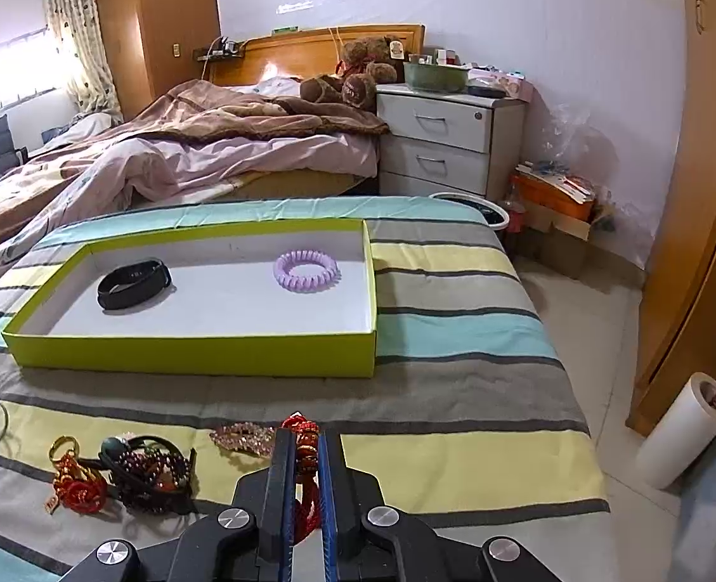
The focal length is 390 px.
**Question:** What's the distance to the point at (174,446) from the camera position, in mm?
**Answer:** The depth is 177 mm.

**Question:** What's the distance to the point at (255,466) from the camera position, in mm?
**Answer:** The depth is 174 mm.

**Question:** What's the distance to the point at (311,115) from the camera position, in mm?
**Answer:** The depth is 1182 mm.

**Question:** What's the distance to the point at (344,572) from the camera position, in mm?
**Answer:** The depth is 61 mm.

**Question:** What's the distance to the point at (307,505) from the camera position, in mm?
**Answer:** The depth is 108 mm.

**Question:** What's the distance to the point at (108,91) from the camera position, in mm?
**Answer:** The depth is 2129 mm.

